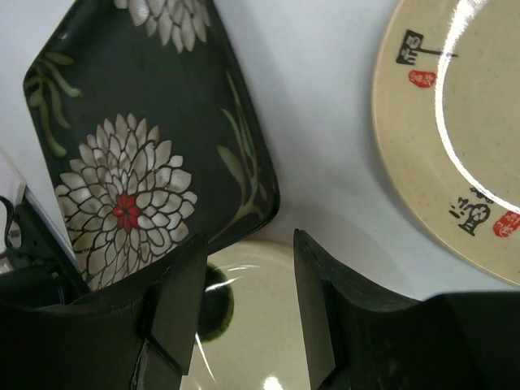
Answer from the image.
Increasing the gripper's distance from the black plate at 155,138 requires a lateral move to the right.
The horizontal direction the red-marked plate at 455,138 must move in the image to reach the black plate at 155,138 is left.
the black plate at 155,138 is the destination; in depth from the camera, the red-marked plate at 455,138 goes farther
